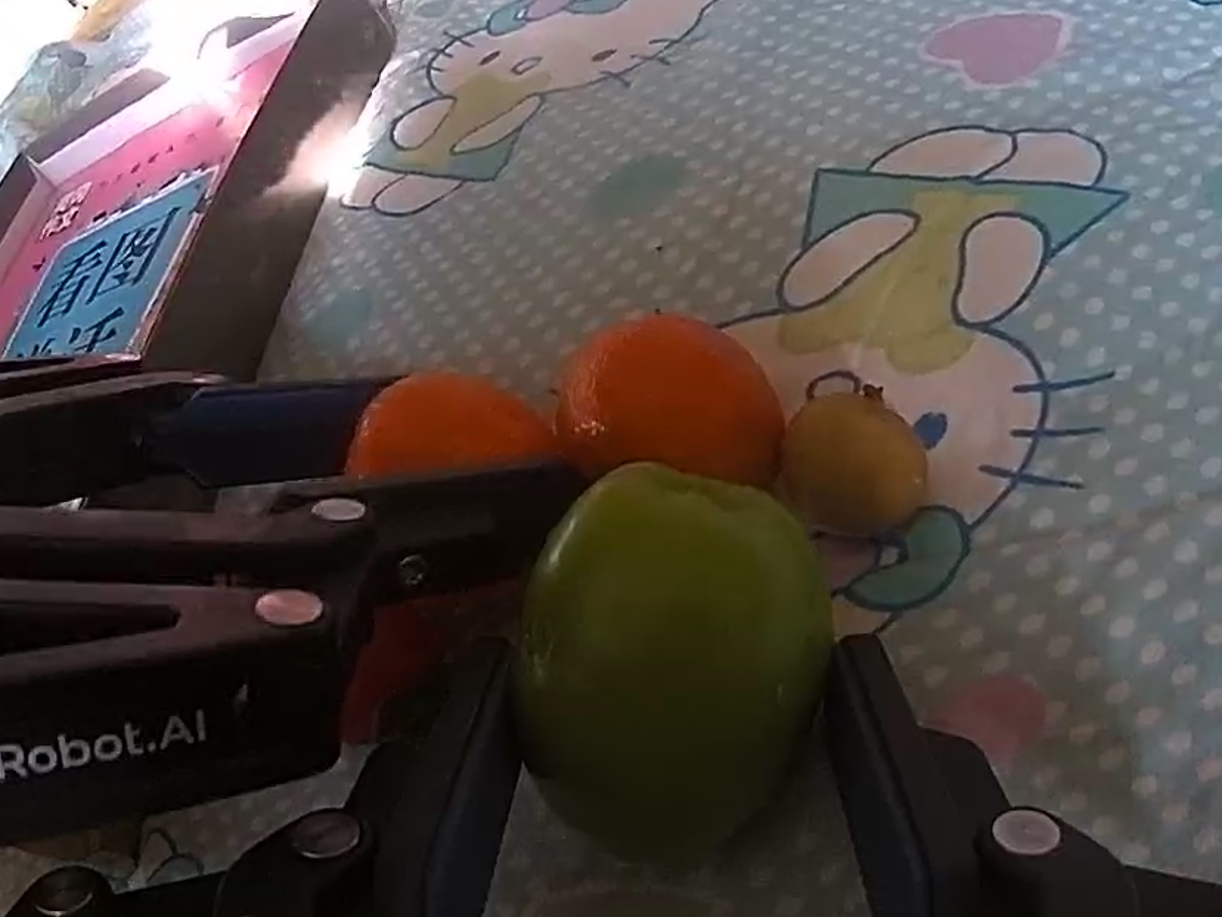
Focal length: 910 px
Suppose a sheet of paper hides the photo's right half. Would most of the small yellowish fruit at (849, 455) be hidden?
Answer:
yes
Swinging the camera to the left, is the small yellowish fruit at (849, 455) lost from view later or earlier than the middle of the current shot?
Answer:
earlier
